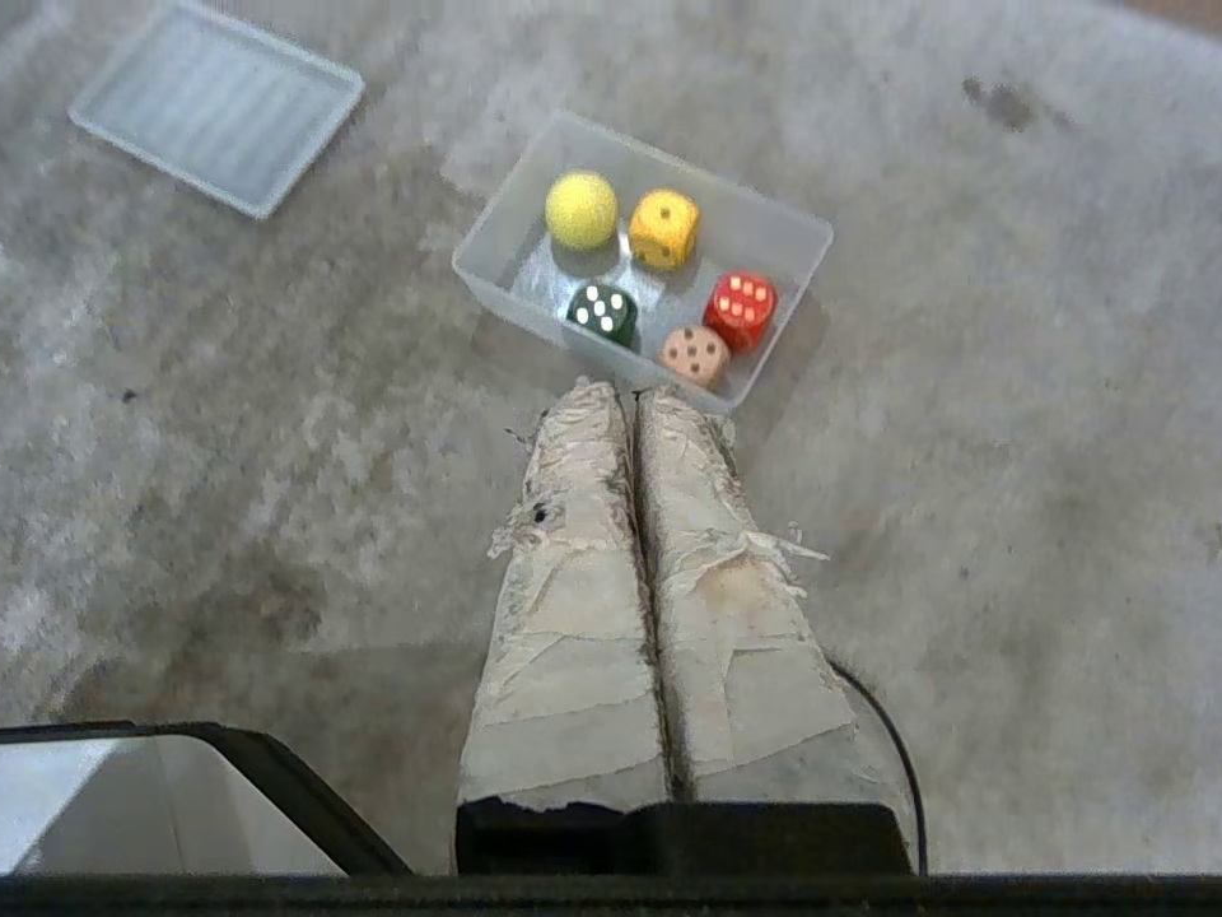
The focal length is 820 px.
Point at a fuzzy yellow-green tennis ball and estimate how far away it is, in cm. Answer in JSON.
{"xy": [584, 208], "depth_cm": 70.3}
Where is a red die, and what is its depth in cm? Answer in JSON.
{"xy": [742, 294], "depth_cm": 66.7}
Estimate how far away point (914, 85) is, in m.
0.776
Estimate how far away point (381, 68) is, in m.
0.842
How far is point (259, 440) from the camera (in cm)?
73.1
